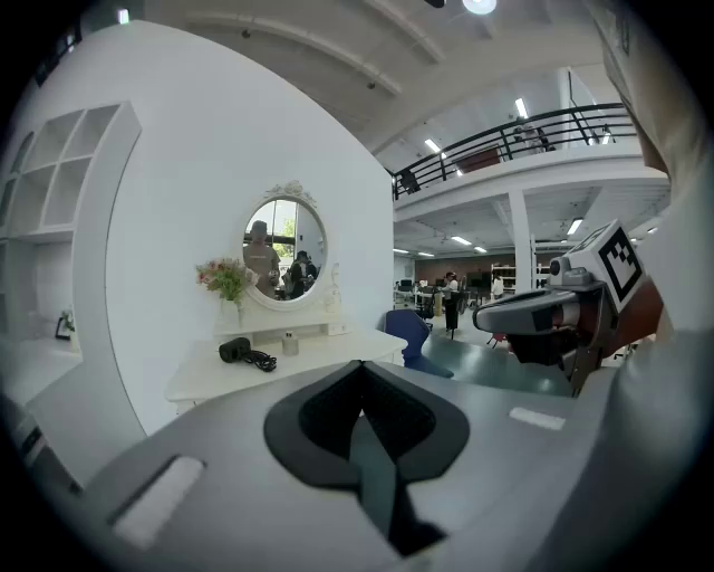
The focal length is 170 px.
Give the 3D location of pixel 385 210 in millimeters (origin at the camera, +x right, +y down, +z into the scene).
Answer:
(219, -622, 1346)

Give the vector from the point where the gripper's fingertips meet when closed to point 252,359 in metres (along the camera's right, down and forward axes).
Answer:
(-0.381, 0.209, 0.393)

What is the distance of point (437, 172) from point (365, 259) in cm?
334.0

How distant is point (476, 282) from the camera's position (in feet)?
17.625

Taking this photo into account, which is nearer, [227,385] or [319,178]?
[227,385]

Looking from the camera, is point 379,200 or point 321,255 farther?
point 379,200

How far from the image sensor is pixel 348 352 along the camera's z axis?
0.688 metres

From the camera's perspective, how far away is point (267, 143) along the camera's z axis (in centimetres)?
71.3

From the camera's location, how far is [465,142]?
243.1cm

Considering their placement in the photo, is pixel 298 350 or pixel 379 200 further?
pixel 379 200

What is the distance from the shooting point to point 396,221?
373.6 cm

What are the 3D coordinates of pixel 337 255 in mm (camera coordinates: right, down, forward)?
(-134, -177, 1013)

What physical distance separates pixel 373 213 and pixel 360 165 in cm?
39.8

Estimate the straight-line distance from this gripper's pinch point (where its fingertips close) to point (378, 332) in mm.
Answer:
881

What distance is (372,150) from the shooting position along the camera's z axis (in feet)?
12.626

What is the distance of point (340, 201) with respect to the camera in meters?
1.036

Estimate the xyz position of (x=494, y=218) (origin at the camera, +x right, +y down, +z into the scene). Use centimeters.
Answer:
(313.9, -152.9, 314.7)

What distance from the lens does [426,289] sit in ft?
15.896

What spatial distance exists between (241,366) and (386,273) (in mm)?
1152

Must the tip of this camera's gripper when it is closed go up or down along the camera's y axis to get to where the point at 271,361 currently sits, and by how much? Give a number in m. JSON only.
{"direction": "down", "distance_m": 0.210}

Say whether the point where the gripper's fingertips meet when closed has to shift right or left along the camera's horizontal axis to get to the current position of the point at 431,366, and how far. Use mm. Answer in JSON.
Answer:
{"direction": "right", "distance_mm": 534}

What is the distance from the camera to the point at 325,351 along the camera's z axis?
691 millimetres

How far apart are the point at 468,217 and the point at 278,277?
4149 millimetres

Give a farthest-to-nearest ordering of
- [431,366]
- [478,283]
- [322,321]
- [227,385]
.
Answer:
[478,283] → [431,366] → [322,321] → [227,385]

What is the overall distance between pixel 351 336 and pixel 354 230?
2.272 ft

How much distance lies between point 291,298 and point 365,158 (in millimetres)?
1222

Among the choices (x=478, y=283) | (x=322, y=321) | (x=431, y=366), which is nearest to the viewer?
(x=322, y=321)
